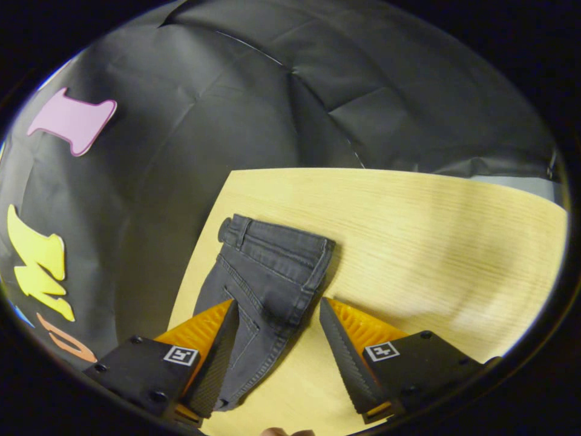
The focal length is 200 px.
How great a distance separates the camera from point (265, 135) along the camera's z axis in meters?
0.579

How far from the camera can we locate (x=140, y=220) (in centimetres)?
39.5

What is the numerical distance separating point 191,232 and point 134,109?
433mm

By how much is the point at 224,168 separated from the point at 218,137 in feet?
0.351

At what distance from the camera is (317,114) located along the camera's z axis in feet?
2.010

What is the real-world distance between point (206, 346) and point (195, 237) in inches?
19.75

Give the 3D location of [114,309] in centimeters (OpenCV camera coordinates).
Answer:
(-51.7, 29.6, 34.4)

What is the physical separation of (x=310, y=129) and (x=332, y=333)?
0.704m

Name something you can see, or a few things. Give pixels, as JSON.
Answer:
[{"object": "table", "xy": [431, 242]}, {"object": "jeans", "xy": [265, 281]}]

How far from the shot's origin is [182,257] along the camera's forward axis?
1.640 feet

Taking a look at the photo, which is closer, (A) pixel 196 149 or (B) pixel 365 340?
(B) pixel 365 340

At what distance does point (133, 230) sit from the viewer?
383 mm

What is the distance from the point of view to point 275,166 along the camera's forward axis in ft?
2.105

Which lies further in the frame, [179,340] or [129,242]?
[129,242]

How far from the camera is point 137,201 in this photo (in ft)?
1.253

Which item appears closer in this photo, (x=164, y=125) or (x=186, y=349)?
(x=186, y=349)

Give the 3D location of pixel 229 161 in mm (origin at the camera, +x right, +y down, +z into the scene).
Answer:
(-169, -187, 536)

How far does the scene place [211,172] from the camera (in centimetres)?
51.0
